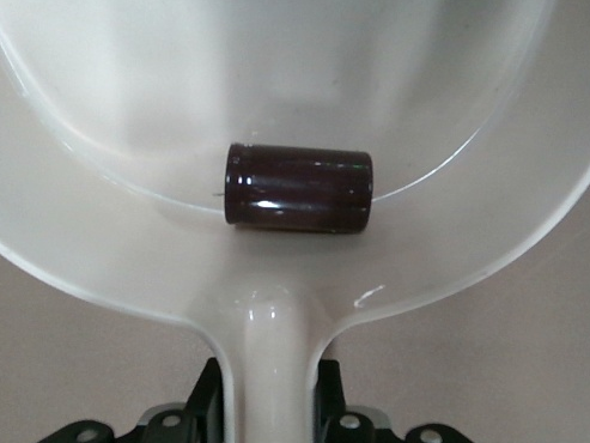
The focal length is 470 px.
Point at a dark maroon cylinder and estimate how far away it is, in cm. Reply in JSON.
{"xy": [299, 187], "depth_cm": 16.0}
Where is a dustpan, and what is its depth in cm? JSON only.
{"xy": [58, 211], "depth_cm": 15.6}
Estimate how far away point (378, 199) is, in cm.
18.2
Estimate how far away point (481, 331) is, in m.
0.21
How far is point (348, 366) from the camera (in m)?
0.22
